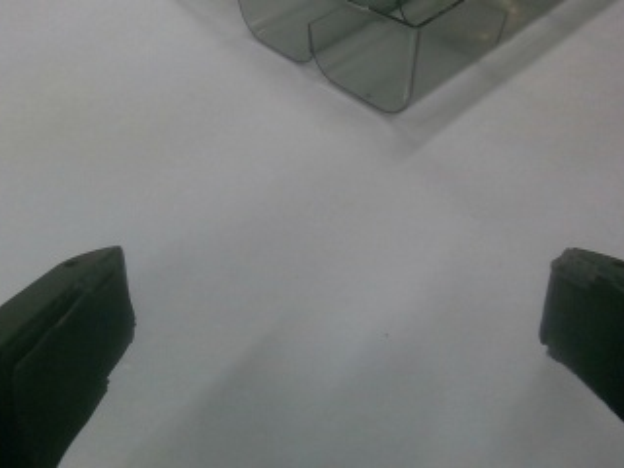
How far are the point at column 543, row 246 and the point at column 465, row 272 from each other, in inches? Reply in plain English.

1.1 in or so.

Tell me the distance from the viewpoint to the point at column 119, row 203. Use inches. Reply in plain English.

It's 6.8 in away.

Estimate the distance that separates the point at column 541, row 260 and the point at column 361, row 20. Use inches. Reply in plain English.

About 4.4 in.

What's the distance to the point at column 465, row 272 from the camera position, in inches? Reply in plain English.

5.7 in or so.

Need depth of the point at column 556, row 437 from the camera. Use inches. Reply in plain English.

Approximately 4.5 in.

distance camera the point at column 361, row 20
Use inches. Reply in plain English.

Around 6.5 in.

